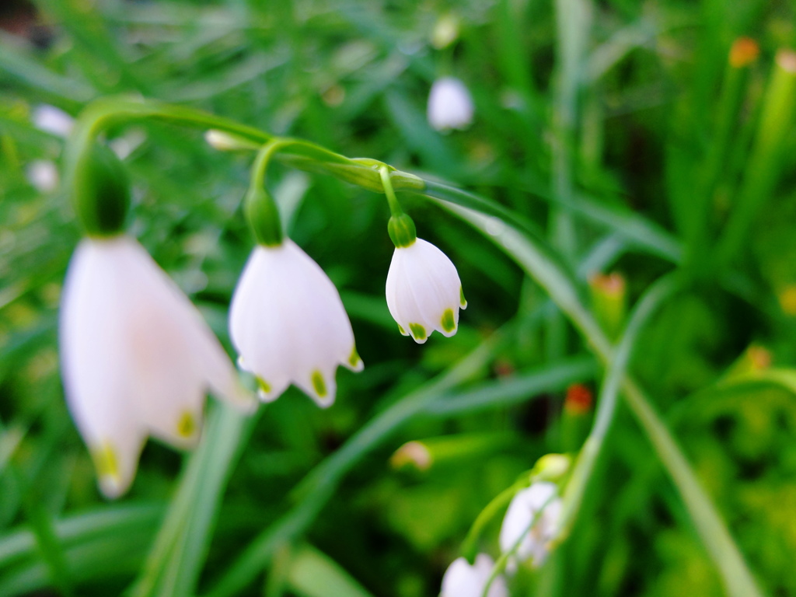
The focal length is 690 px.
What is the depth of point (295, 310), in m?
0.068
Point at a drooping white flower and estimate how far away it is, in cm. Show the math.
Pixel: (134, 357)
Edges: (109, 237), (131, 481)
Apparent size = √((131 - 109)² + (481 - 237)²) = 245 px
True size ≈ 2.1 cm
Depth = focal length · true size / apparent size = 690 · 2.1 / 245 = 5.9 cm
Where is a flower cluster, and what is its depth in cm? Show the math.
Pixel: (174, 344)
Edges: (63, 344), (461, 288)
Apparent size = √((461 - 63)² + (344 - 288)²) = 402 px
True size ≈ 3.5 cm
Depth = focal length · true size / apparent size = 690 · 3.5 / 402 = 6.0 cm
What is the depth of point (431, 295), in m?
0.071
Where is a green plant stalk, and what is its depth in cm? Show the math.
Pixel: (204, 122)
Edges: (80, 115), (424, 186)
Apparent size = √((424 - 80)² + (186 - 115)²) = 351 px
True size ≈ 3.6 cm
Depth = focal length · true size / apparent size = 690 · 3.6 / 351 = 7.1 cm
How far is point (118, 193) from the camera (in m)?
0.058
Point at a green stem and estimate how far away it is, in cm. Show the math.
Pixel: (487, 518)
Edges: (462, 555), (526, 478)
Apparent size = √((526 - 462)² + (555 - 478)²) = 100 px
True size ≈ 1.3 cm
Depth = focal length · true size / apparent size = 690 · 1.3 / 100 = 9.0 cm
